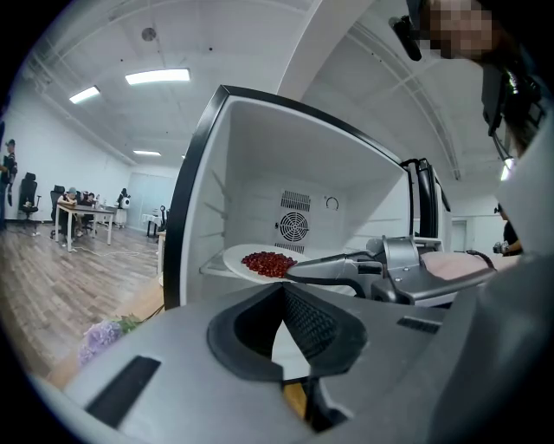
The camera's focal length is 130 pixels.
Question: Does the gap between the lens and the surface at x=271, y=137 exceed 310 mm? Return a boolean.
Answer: False

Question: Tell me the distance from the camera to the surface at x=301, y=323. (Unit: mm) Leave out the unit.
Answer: 78

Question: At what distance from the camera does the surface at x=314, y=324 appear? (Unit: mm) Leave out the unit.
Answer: 66

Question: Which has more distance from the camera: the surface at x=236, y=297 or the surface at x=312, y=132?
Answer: surface at x=312, y=132

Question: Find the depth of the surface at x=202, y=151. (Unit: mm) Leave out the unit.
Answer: 120

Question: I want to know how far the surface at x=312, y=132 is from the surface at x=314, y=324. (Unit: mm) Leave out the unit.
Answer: 230

